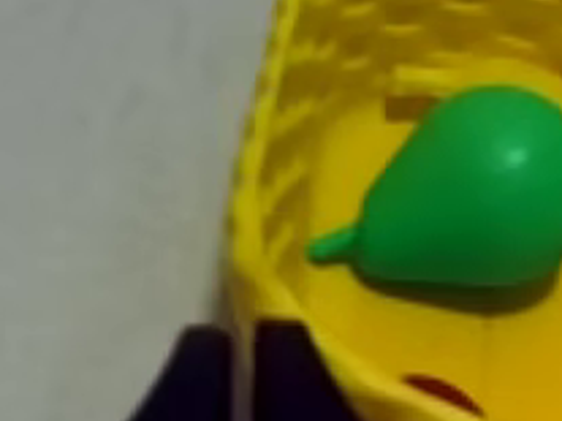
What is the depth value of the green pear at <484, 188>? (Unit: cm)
~31.5 cm.
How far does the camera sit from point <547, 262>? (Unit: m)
~0.328 m.
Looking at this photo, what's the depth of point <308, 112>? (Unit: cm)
~33.2 cm.
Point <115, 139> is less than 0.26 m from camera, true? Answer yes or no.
No.
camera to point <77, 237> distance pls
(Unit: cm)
~34.2 cm.
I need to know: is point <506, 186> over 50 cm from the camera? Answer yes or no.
No.
